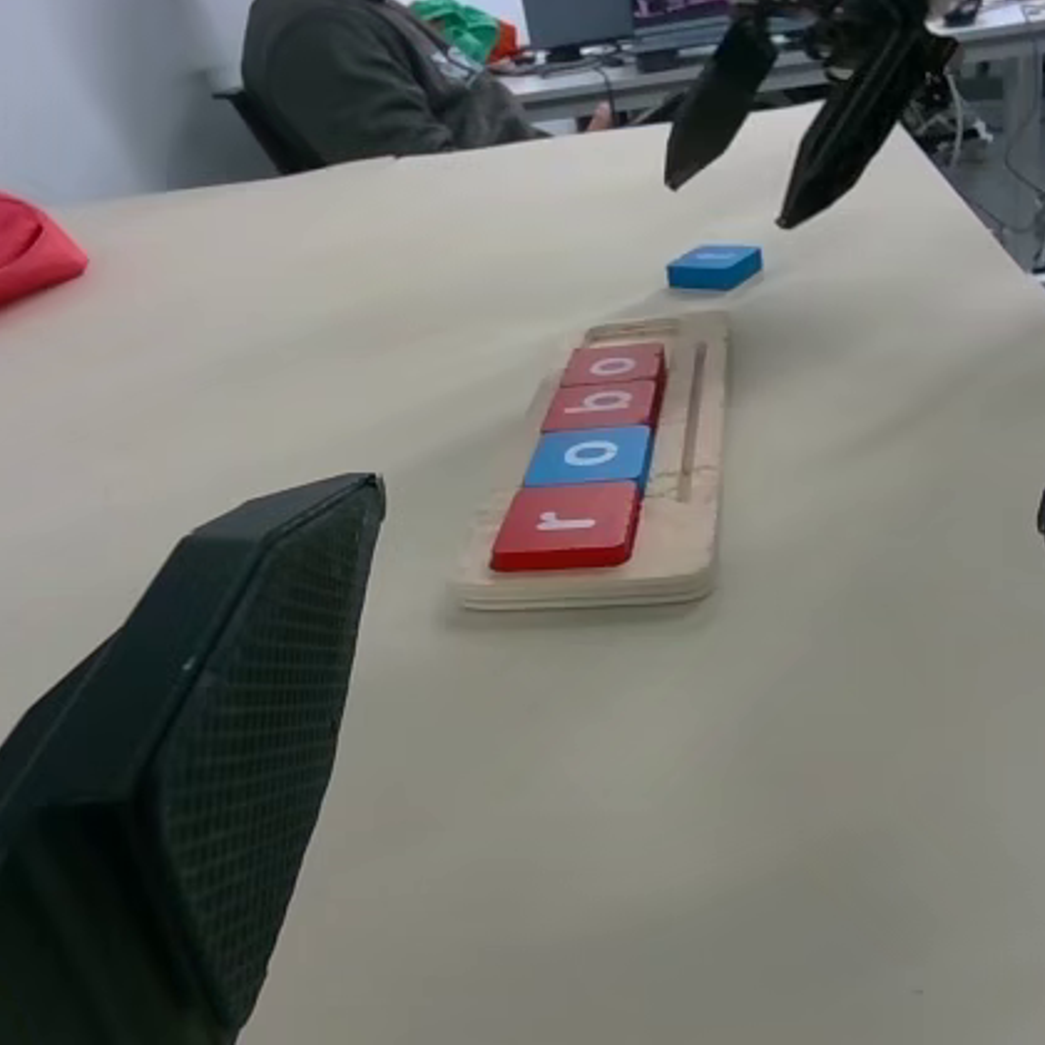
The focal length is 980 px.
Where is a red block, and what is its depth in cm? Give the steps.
Location: (563, 528)
Edge pixels: (502, 530), (636, 523)
Size in pixels = sqrt((636 - 502)**2 + (530 - 523)**2) = 134 px
True size ~ 2.9 cm
Distance from the camera = focal length * true size / size in pixels = 980 * 2.9 / 134 = 21.2 cm
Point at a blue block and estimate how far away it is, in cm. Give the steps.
Location: (571, 459)
Edge pixels: (533, 456), (650, 456)
Size in pixels = 650 - 533 = 117 px
True size ~ 3.0 cm
Distance from the camera = focal length * true size / size in pixels = 980 * 3.0 / 117 = 25.1 cm
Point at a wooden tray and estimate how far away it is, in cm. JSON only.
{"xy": [670, 571], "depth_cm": 20.2}
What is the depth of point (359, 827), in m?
0.128
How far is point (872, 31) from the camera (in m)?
0.298
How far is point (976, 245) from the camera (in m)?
0.369
